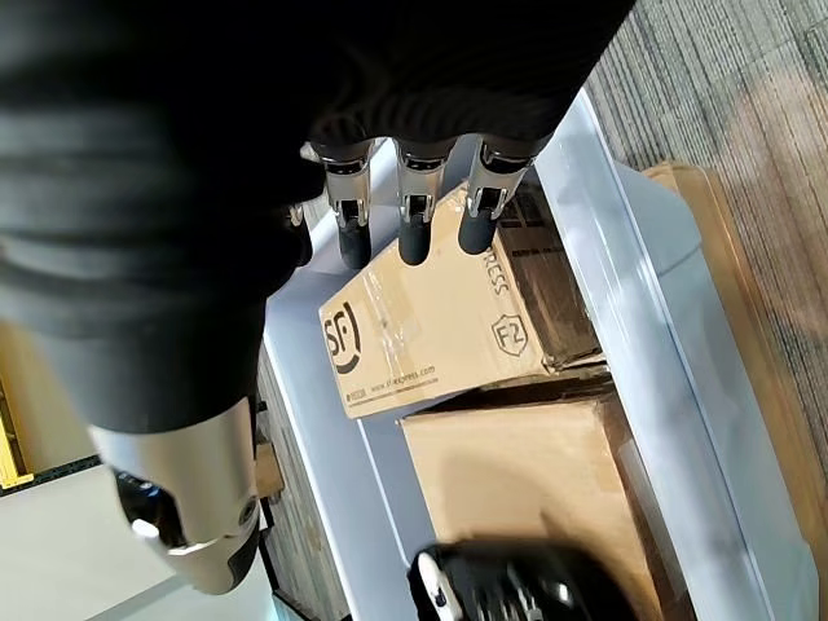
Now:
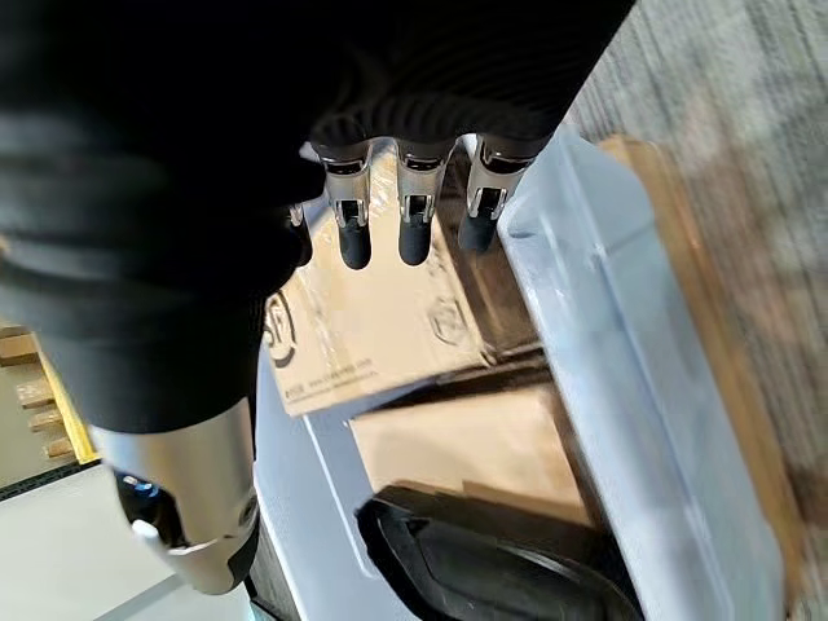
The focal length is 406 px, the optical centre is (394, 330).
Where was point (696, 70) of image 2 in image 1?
[743, 96]
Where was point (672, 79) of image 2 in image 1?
[719, 106]
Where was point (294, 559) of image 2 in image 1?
[347, 551]
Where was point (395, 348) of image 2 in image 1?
[457, 357]
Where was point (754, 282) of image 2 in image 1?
[799, 304]
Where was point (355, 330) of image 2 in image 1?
[418, 340]
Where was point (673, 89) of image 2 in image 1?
[720, 115]
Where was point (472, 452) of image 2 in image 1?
[525, 455]
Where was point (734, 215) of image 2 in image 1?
[781, 236]
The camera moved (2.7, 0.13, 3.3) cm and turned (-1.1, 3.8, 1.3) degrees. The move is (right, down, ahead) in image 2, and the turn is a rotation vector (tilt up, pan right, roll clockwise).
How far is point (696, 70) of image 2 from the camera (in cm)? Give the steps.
Match in image 1: (743, 96)
Lens distortion: small
With the camera's turn undone = (743, 96) rotated by (1.1, -3.8, -1.3) degrees = (697, 91)
Shift in y = 91 - 70 = 21 px
Pixels from centre = 91 - 330 = -239 px
Depth = (focal length * move down - pixels from centre * move ahead) / shift = (406 * 0.13 - (-239) * 3.3) / 21 = (52.78 - (-788.7)) / 21 = 841.48 / 21 = 40.1 cm
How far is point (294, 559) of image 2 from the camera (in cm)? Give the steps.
Match in image 1: (347, 551)
Lens distortion: small
With the camera's turn undone = (347, 551) rotated by (1.1, -3.8, -1.3) degrees = (325, 544)
Shift in x = 325 - 294 = 31 px
Pixels from centre = 325 - 394 = -69 px
Depth = (focal length * move right - pixels from centre * move ahead) / shift = (406 * 2.7 - (-69) * 3.3) / 31 = (1096.2 - (-227.7)) / 31 = 1323.9 / 31 = 42.7 cm
